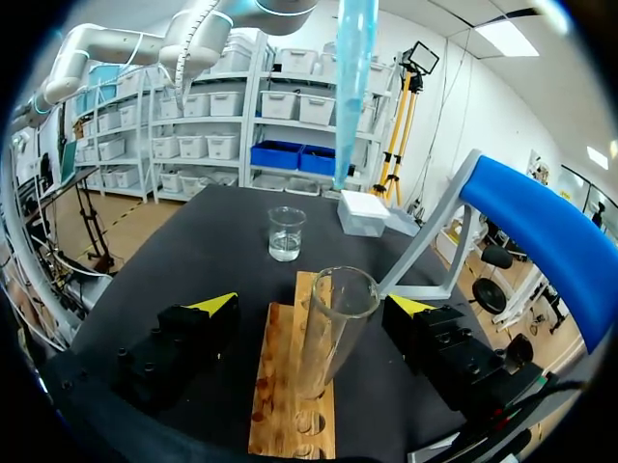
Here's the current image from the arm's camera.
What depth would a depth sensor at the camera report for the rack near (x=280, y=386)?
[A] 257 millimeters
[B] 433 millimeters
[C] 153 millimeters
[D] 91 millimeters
[C] 153 millimeters
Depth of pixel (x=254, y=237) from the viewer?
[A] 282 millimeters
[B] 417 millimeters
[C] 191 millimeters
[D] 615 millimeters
[B] 417 millimeters
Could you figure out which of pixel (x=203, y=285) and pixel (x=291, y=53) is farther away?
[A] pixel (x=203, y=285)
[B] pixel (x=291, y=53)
[B] pixel (x=291, y=53)
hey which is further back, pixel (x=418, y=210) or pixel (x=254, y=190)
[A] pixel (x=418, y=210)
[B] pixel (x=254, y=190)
[A] pixel (x=418, y=210)
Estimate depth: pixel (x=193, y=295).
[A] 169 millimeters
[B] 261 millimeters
[B] 261 millimeters
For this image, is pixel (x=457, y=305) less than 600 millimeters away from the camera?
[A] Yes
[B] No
[A] Yes
